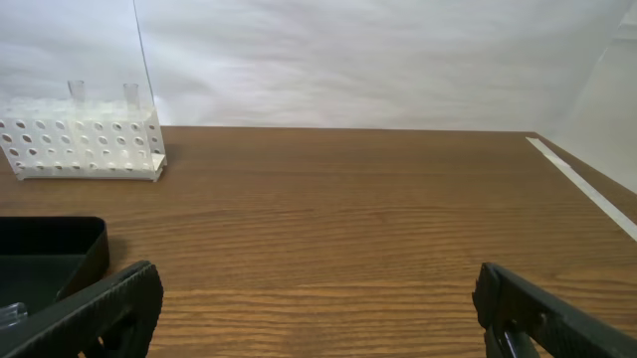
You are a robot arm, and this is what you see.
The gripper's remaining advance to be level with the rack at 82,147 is 12.2 inches.
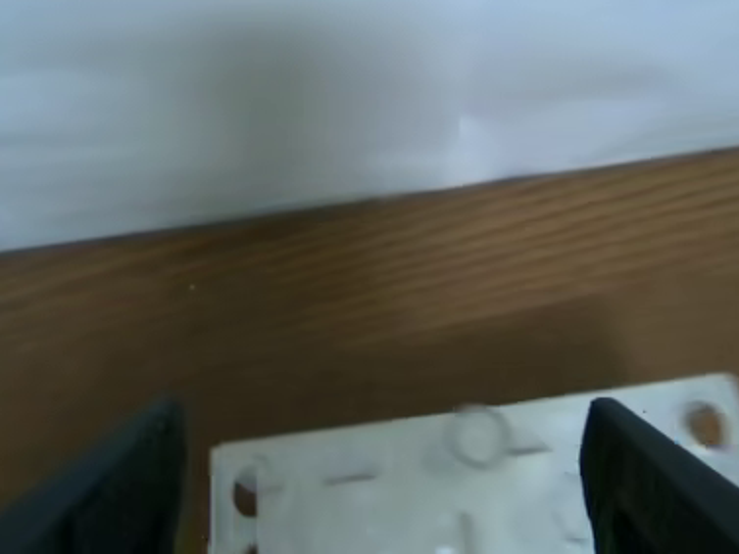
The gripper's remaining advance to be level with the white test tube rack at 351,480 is 2.7 inches.
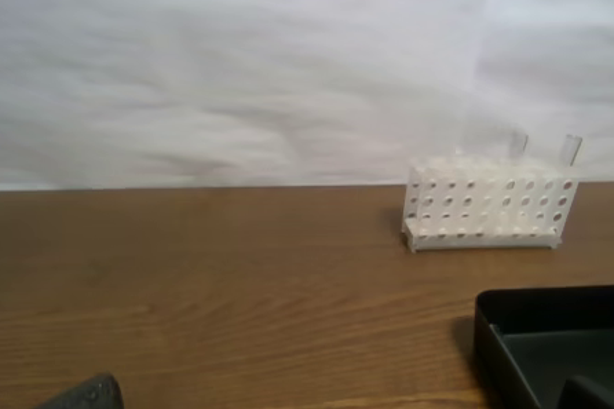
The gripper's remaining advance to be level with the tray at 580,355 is 8.8 inches.
